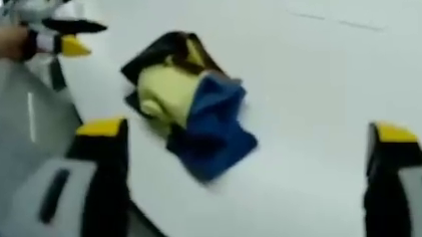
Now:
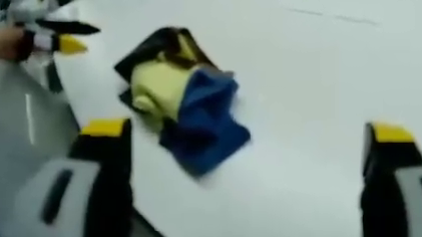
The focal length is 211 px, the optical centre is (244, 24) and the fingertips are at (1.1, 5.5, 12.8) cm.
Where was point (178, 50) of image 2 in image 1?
[186, 55]
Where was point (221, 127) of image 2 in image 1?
[228, 133]
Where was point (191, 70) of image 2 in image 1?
[200, 76]
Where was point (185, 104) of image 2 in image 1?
[194, 111]
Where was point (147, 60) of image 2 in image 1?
[155, 64]
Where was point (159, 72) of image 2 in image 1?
[167, 77]
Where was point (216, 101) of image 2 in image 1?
[224, 108]
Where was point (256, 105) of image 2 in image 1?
[262, 109]
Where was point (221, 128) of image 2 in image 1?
[228, 134]
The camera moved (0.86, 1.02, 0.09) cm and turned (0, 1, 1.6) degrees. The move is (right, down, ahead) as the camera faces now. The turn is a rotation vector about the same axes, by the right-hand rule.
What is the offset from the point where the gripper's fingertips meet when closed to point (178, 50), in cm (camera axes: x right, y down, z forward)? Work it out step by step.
Match in image 1: (186, 55)
Lens distortion: small
Corrected for the turn = (186, 55) rotated by (0, -1, -1.6) degrees = (183, 57)
Parallax in y = 57 − 50 = 7 px, too small to triangulate
Depth ≈ 32.7 cm
Right of the camera ≈ -10.5 cm
Down from the camera ≈ 4.3 cm
From the fingertips = (right, down, depth) − fingertips = (-10.5, 4.3, 32.7) − (1.1, 5.5, 12.8) = (-11.6, -1.2, 19.9) cm
Between the fingers? no
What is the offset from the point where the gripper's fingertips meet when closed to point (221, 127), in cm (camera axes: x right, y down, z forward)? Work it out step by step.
Match in image 1: (228, 133)
Lens distortion: too large to triangulate
Depth ≈ 22.5 cm
Right of the camera ≈ -2.7 cm
Down from the camera ≈ 12.0 cm
From the fingertips = (right, down, depth) − fingertips = (-2.7, 12.0, 22.5) − (1.1, 5.5, 12.8) = (-3.8, 6.5, 9.7) cm
Between the fingers? no
